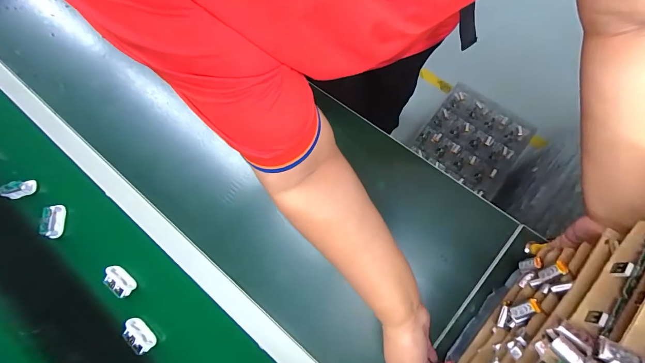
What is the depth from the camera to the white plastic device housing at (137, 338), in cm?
49.9
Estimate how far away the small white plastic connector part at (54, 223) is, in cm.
56.6
